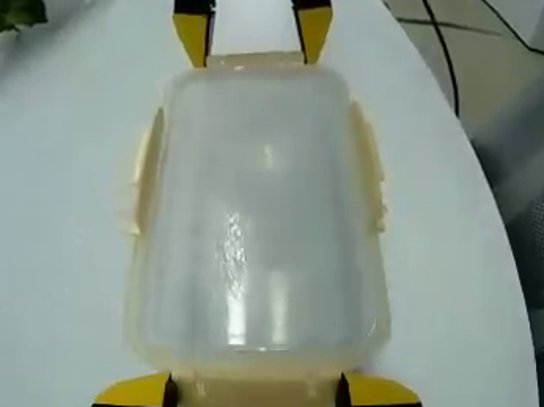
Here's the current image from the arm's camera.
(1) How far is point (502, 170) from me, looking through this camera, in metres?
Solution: About 0.250 m.
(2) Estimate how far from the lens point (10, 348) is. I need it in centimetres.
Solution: About 19.3 cm.
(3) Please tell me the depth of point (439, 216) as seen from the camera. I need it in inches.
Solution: About 9.1 in.
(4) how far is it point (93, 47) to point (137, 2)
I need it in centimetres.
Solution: About 13.3 cm.
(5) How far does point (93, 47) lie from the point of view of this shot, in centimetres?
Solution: About 38.7 cm.
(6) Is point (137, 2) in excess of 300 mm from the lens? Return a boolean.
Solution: True
